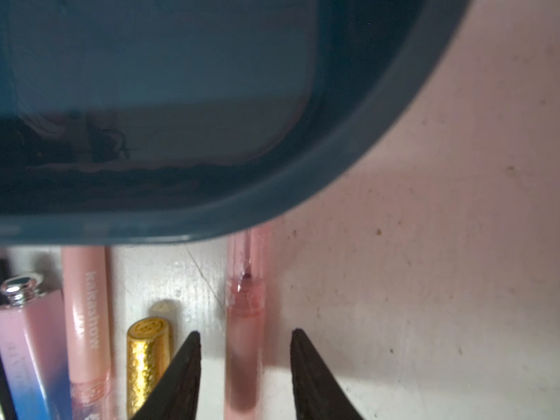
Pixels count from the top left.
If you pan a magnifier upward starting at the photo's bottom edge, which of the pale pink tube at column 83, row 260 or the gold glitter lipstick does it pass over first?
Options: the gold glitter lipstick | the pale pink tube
the gold glitter lipstick

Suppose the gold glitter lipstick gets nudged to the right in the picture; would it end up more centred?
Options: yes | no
yes

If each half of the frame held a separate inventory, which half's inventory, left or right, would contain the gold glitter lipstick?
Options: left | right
left

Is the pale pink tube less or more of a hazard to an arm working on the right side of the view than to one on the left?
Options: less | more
less

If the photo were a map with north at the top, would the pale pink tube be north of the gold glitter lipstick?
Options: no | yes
yes

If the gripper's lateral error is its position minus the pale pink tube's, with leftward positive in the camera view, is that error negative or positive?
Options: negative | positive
negative

